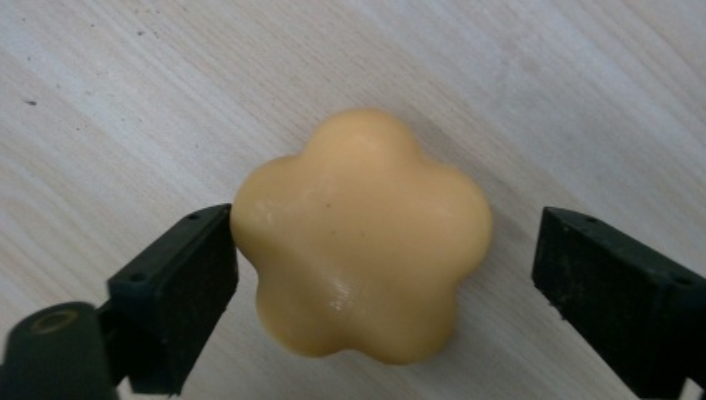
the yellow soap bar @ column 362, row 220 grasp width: 6 cm
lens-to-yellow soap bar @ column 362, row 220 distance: 8 cm
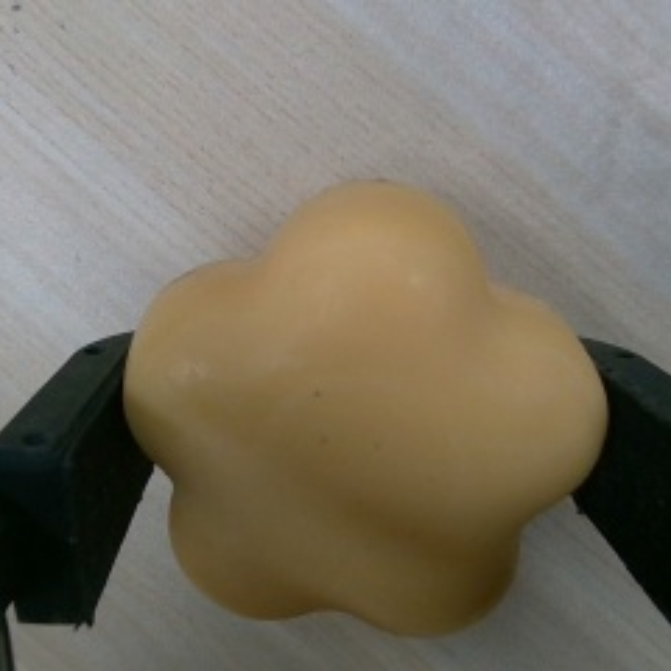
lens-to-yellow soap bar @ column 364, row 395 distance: 7 cm
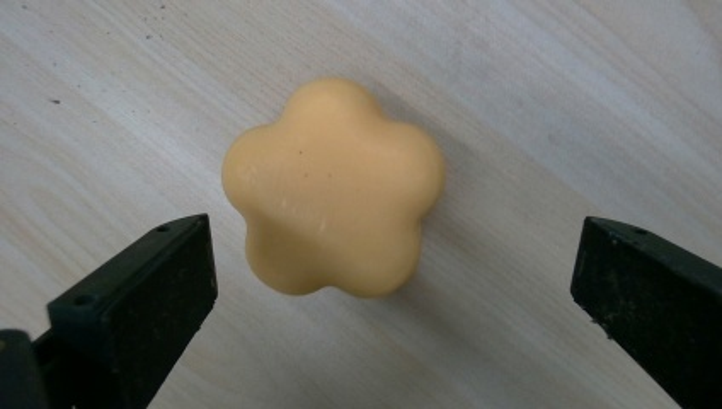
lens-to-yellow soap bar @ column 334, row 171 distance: 10 cm
